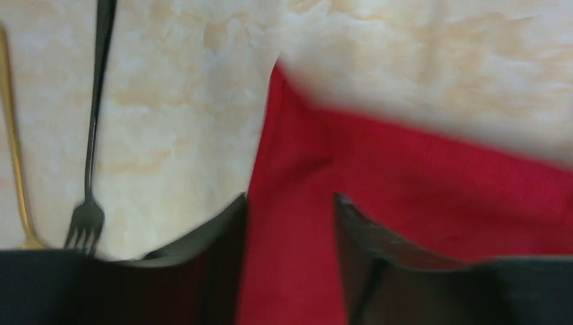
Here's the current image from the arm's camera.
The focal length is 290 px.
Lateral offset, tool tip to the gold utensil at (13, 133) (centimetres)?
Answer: Left: 20.4cm
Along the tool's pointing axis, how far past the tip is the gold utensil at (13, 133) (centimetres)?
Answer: Approx. 7.1cm
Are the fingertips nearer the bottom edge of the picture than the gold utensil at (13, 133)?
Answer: Yes
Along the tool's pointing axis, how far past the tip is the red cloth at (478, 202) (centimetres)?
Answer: Approx. 3.2cm
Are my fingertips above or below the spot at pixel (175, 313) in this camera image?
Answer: Above
